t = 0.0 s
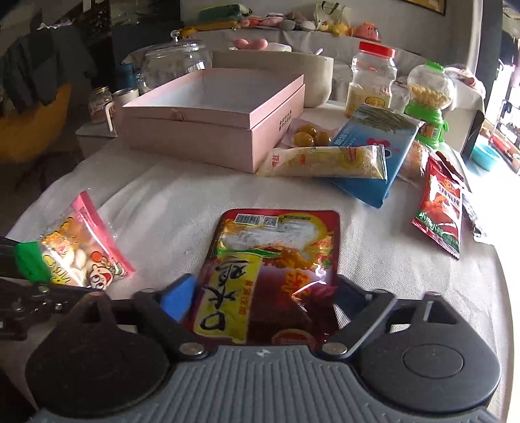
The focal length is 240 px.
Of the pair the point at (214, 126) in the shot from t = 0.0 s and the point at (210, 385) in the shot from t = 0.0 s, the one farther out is the point at (214, 126) in the shot from t = 0.0 s.
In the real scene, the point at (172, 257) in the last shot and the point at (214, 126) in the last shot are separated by 5.4 inches, point to point.
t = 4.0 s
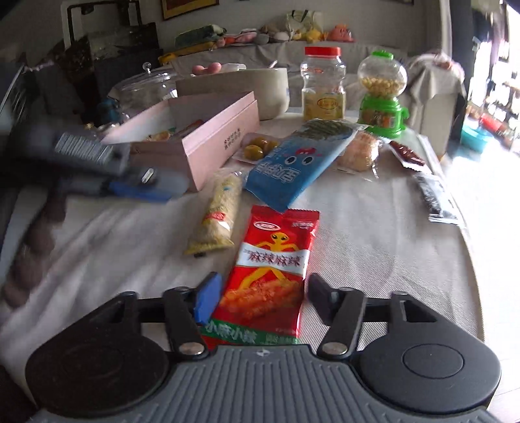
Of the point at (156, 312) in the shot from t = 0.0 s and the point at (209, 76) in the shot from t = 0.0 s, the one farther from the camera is the point at (209, 76) in the shot from t = 0.0 s.
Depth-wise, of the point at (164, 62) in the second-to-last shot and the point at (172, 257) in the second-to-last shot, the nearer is the point at (172, 257) in the second-to-last shot.
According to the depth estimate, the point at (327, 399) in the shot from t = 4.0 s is 1.5 inches from the camera.
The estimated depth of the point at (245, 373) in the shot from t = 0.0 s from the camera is 1.8 inches.
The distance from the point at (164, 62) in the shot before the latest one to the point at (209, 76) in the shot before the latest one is 15.4 inches.
